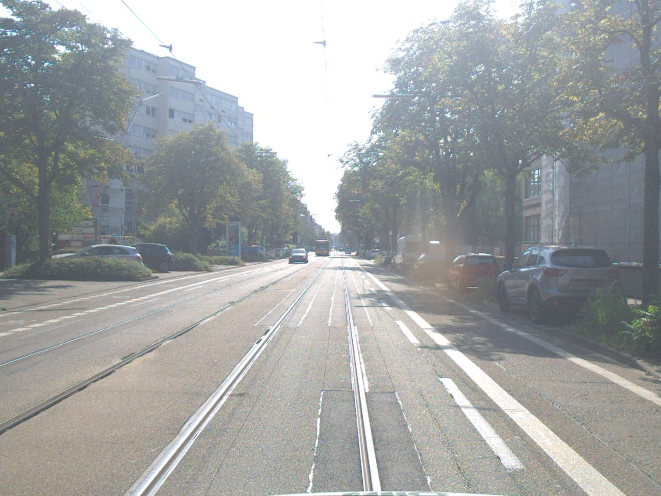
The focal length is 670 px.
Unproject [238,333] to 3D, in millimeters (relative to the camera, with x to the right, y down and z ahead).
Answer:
(-1594, 1413, 11660)

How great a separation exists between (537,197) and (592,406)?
56664 millimetres

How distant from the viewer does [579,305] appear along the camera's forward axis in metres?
13.7

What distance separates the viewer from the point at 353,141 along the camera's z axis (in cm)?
6192

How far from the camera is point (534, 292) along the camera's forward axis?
1478cm

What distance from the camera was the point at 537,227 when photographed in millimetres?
61615

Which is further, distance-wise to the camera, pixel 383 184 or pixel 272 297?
pixel 383 184

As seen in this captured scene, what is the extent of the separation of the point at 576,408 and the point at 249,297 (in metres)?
14.0

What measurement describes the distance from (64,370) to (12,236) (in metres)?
27.3

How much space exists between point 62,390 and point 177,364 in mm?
1659

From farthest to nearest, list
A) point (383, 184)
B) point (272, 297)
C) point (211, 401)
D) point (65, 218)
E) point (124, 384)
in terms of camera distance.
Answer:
point (383, 184), point (65, 218), point (272, 297), point (124, 384), point (211, 401)

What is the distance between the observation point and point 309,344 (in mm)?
10545

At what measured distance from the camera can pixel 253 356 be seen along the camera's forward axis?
30.1 ft

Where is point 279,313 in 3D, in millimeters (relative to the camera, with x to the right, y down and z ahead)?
(-1168, 1413, 15257)

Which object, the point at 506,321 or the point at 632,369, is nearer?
the point at 632,369

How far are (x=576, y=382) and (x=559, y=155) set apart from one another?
11845 millimetres

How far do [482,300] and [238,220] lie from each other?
170 feet

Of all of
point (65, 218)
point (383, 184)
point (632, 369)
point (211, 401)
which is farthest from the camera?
point (383, 184)

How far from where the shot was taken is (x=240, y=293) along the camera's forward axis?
70.0 ft

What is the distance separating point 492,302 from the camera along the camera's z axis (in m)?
19.0

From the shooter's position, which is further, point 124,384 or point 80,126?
point 80,126

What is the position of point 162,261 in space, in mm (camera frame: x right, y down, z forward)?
(-9410, 720, 38032)

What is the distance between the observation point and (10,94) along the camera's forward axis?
27.3 metres
